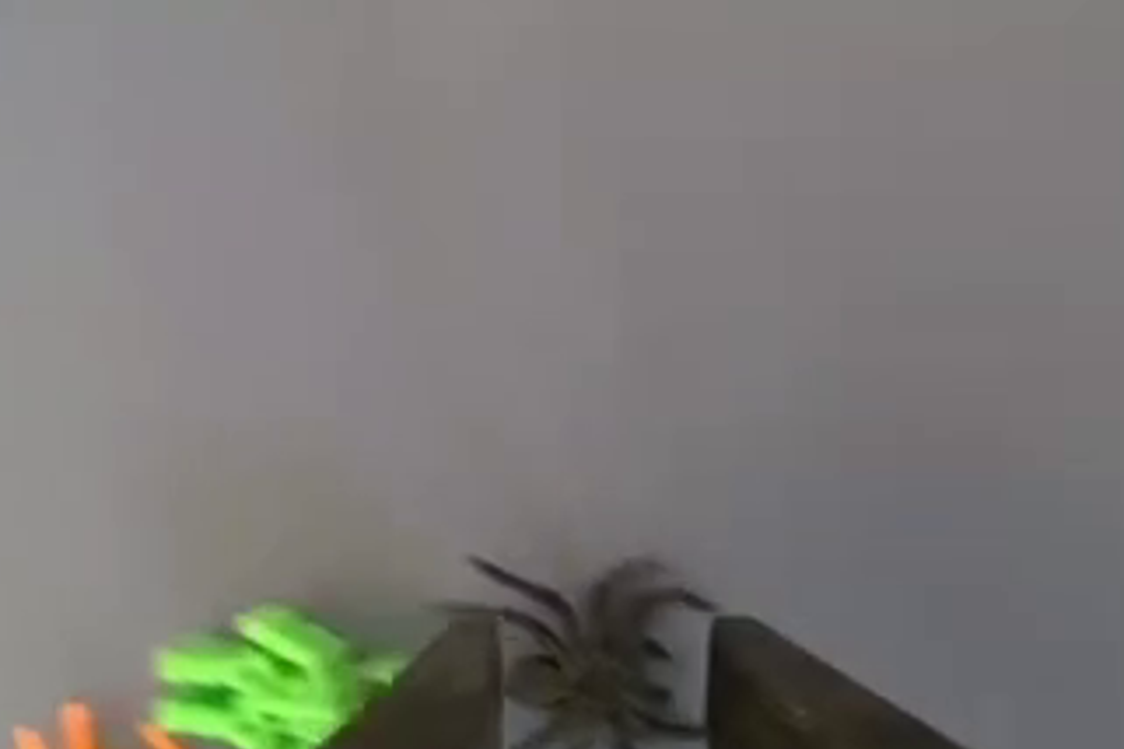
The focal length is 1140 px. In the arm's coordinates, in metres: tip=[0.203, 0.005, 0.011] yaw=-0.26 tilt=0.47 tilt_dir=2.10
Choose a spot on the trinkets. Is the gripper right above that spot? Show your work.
Trinkets: pixel (260, 691)
Where the gripper would land: (646, 645)
Offset right in the picture ≈ -0.043 m
Offset up in the picture ≈ -0.006 m
Picture right, in the arm's axes = (cos(yaw), sin(yaw)) = (cos(-0.26), sin(-0.26)) = (0.966, -0.257)
Picture up, in the arm's axes = (-sin(yaw), cos(yaw)) = (0.257, 0.966)
Move = offset right × picture right + offset up × picture up = -0.043 × (0.966, -0.257) + (-0.006) × (0.257, 0.966) = (-0.043, 0.005) m
Target = tip + move = (0.203, 0.005) + (-0.043, 0.005) = (0.160, 0.010) m
Distance to move = √((-0.043)² + 0.005²) = 0.043 m
Lined up (within 0.02 m)? 0.043 ≥ 0.02, so no
